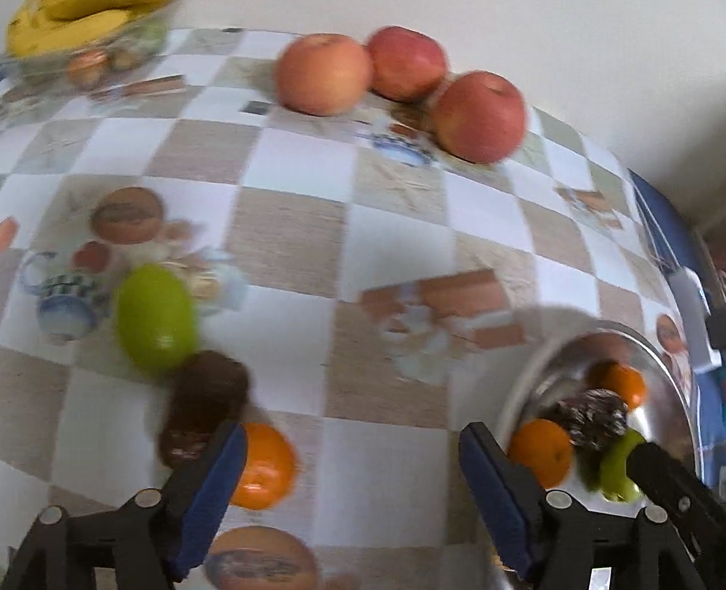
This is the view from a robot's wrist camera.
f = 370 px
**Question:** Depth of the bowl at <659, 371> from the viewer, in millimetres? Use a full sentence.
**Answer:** The bowl at <659, 371> is at a depth of 207 mm.

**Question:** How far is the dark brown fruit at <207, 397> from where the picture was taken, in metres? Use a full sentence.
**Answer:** The camera sees the dark brown fruit at <207, 397> at a depth of 0.126 m.

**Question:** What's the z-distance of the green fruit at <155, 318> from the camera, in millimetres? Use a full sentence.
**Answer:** Along the camera's viewing axis, the green fruit at <155, 318> is 131 mm out.

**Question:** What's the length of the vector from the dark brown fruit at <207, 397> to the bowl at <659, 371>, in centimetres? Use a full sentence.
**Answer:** Measured point to point, the dark brown fruit at <207, 397> and the bowl at <659, 371> are 29.9 cm apart.

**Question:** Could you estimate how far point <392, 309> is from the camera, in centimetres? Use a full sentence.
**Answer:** Point <392, 309> has a depth from the camera of 19.6 cm.

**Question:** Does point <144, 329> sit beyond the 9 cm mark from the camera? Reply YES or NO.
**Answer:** YES

